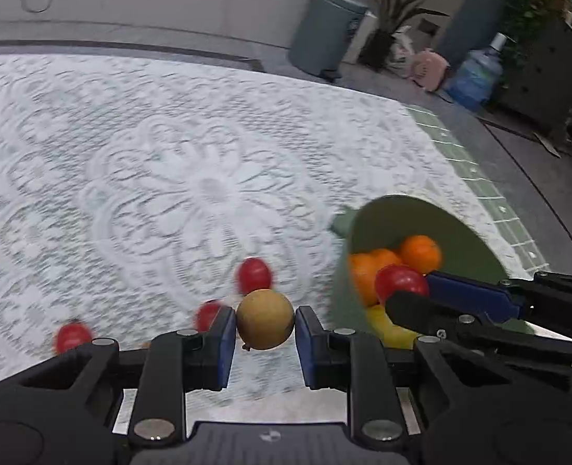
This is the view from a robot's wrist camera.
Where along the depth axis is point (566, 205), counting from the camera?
211.5 cm.
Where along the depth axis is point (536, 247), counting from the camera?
59.0 cm.
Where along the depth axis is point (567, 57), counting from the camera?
227.5 cm.
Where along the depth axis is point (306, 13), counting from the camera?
158.0 cm.
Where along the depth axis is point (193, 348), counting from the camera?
11.0 cm.
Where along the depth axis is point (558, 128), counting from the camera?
298.2 cm.
